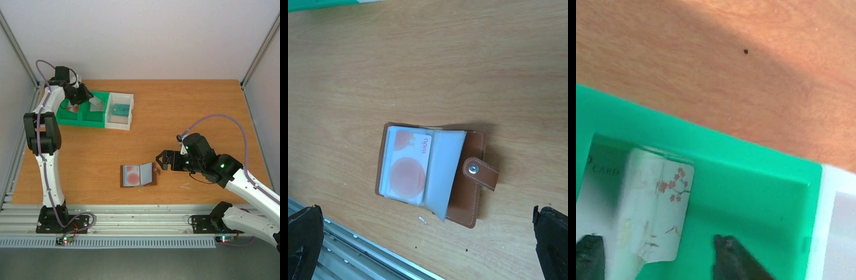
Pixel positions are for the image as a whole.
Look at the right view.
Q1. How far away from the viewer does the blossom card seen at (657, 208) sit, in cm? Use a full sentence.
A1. The depth of the blossom card seen at (657, 208) is 18.2 centimeters.

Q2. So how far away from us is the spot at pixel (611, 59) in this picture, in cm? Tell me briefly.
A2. The depth of the spot at pixel (611, 59) is 16.9 centimeters.

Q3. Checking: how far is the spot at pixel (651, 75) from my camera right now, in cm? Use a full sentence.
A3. Relative to the camera, the spot at pixel (651, 75) sits at a depth of 18.7 centimeters.

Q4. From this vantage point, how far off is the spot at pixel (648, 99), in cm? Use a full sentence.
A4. The camera is separated from the spot at pixel (648, 99) by 18.7 centimeters.

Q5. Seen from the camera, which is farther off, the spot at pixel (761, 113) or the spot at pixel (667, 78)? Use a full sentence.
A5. Between the spot at pixel (667, 78) and the spot at pixel (761, 113), the one that lies farther from the camera is the spot at pixel (761, 113).

